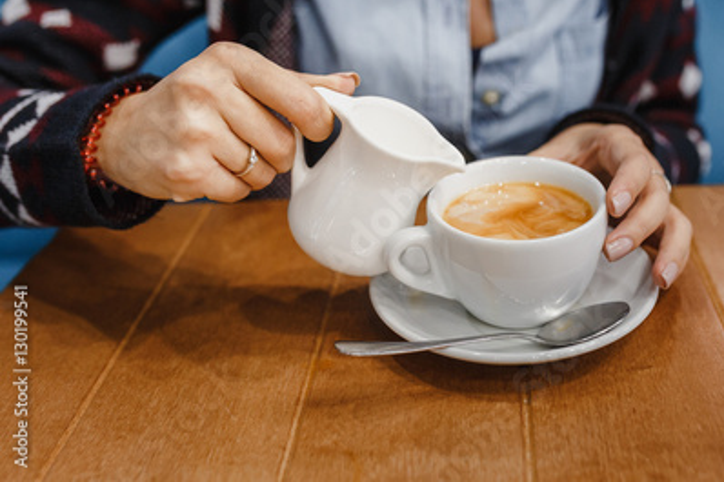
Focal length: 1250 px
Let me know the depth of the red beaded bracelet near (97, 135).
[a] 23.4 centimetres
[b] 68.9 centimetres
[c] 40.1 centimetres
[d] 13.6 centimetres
[b]
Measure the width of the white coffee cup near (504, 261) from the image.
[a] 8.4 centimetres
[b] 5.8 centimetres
[a]
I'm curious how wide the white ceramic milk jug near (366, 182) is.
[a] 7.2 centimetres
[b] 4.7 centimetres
[a]
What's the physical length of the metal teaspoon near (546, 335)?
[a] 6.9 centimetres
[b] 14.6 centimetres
[b]
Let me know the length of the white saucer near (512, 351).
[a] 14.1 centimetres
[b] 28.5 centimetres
[a]
